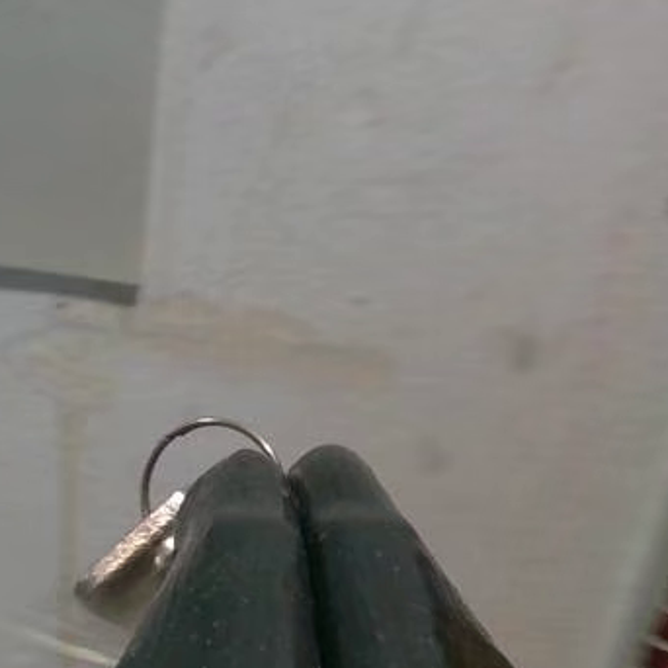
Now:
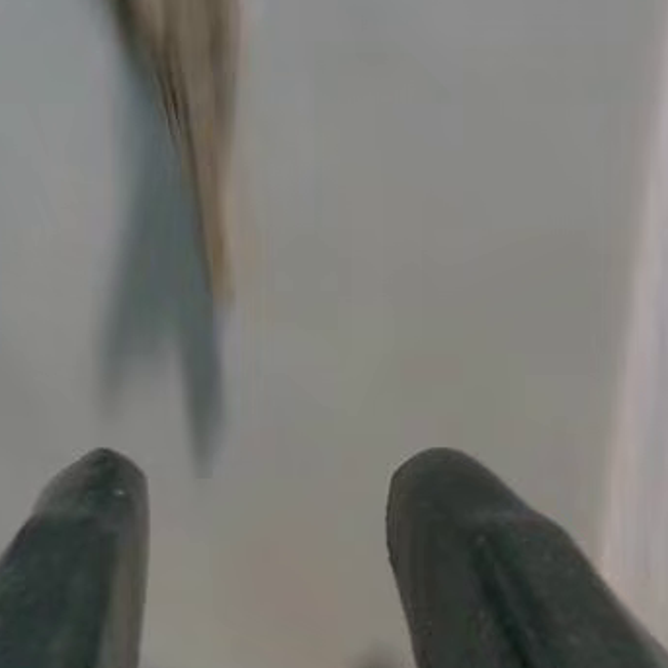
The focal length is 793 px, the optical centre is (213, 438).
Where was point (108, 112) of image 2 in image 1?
out of view
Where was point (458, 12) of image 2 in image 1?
out of view
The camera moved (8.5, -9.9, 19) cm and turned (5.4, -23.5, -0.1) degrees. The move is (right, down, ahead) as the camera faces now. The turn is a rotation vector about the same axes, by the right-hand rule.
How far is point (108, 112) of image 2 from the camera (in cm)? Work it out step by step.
In image 1: out of view, so can't triangulate
Depth by eye ≈ 13.0 cm
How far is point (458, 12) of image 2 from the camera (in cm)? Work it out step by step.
In image 1: out of view, so can't triangulate
Depth by eye ≈ 10.2 cm
